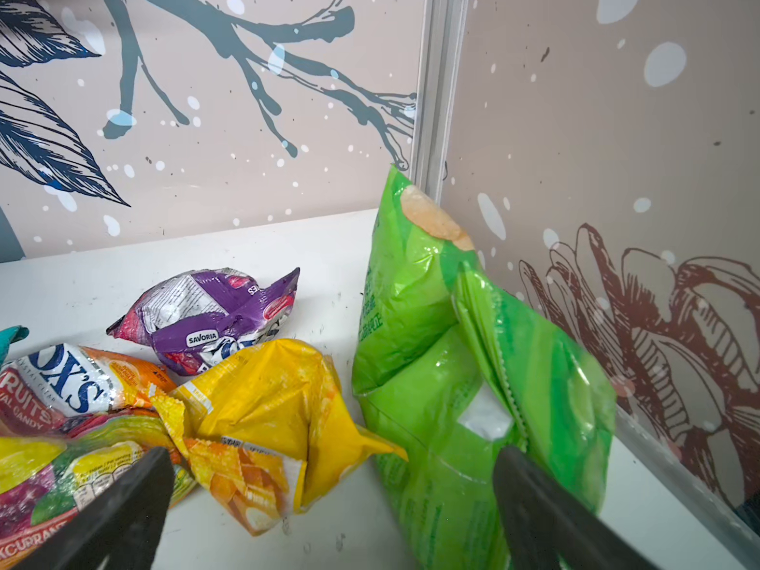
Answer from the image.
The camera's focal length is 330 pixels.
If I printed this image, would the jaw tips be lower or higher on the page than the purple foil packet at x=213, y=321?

Lower

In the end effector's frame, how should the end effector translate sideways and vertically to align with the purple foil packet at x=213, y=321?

Left 0.087 meters, down 0.050 meters

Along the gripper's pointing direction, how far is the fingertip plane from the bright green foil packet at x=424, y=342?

0.081 meters

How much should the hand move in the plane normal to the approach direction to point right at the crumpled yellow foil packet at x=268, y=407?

Left 0.033 meters, down 0.046 meters

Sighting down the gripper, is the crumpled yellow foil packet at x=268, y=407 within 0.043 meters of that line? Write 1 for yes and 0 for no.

0

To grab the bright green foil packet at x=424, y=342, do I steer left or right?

Right

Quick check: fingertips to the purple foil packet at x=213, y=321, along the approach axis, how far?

0.140 meters

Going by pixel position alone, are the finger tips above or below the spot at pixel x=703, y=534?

Above

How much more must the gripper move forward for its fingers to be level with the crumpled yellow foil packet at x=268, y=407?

0.061 meters

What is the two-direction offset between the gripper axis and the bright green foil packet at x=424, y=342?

Right 0.051 meters, down 0.023 meters

